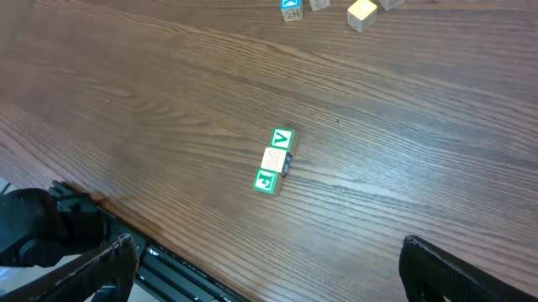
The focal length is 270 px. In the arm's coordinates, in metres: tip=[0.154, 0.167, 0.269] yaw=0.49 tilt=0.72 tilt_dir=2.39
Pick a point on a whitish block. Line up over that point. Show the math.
Whitish block: at (273, 158)
Spot straight below the gripper: (326, 226)
Error right in the picture ≈ -0.064 m
Error up in the picture ≈ 0.090 m
Picture right, in the arm's axes = (cos(yaw), sin(yaw)) = (cos(0.49), sin(0.49)) = (0.882, 0.471)
Picture up, in the arm's axes = (-sin(yaw), cos(yaw)) = (-0.471, 0.882)
Move = error right * picture right + error up * picture up = -0.064 * (0.882, 0.471) + 0.090 * (-0.471, 0.882) = (-0.099, 0.049) m
Target = tip + move = (0.154, 0.167) + (-0.099, 0.049) = (0.055, 0.216) m
Length of the move = sqrt((-0.099)^2 + 0.049^2) = 0.110 m
Lined up to begin with (within 0.02 m)? 0.110 >= 0.02, so no
